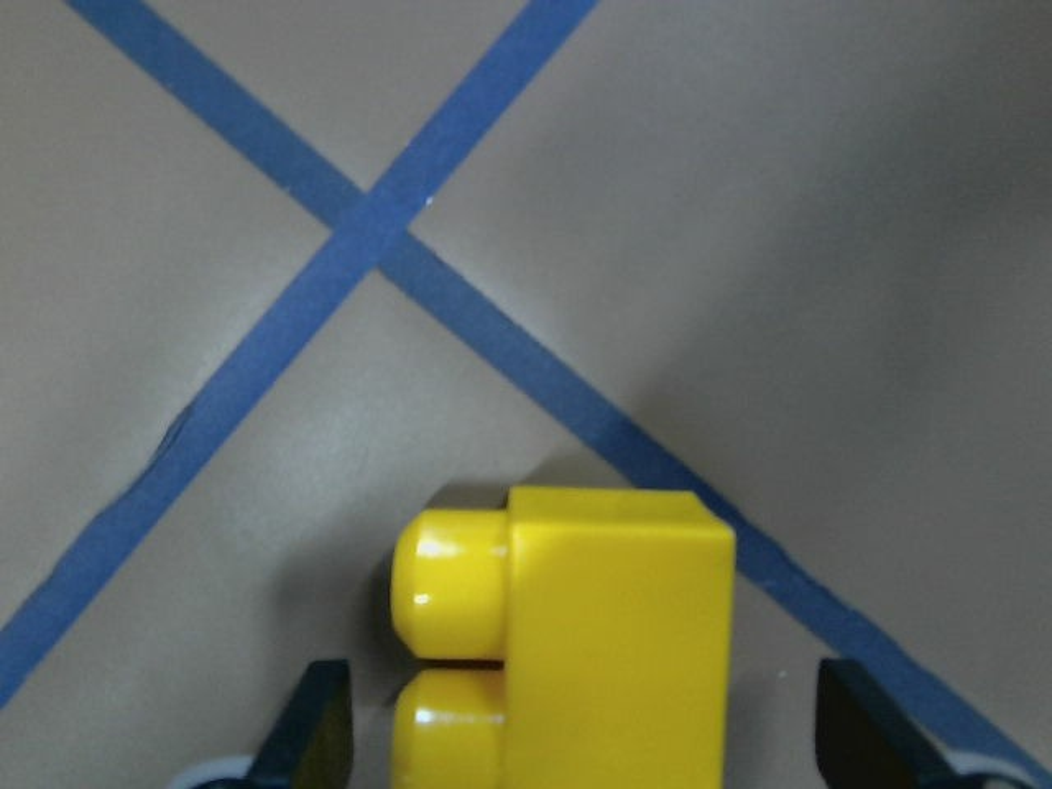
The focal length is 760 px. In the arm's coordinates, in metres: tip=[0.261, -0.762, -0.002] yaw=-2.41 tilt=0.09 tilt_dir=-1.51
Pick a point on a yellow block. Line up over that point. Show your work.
Yellow block: pixel (592, 641)
Where the gripper would land: (589, 670)
Error right in the picture ≈ -0.002 m
Error up in the picture ≈ 0.017 m
Picture right, in the arm's axes = (cos(yaw), sin(yaw)) = (cos(-2.41), sin(-2.41)) = (-0.744, -0.668)
Picture up, in the arm's axes = (-sin(yaw), cos(yaw)) = (0.668, -0.744)
Move = error right × picture right + error up × picture up = -0.002 × (-0.744, -0.668) + 0.017 × (0.668, -0.744) = (0.013, -0.011) m
Target = tip + move = (0.261, -0.762) + (0.013, -0.011) = (0.274, -0.773) m
Distance to move = √(0.013² + (-0.011)²) = 0.017 m
Already lined up (within 0.02 m)? 0.017 < 0.02, so yes
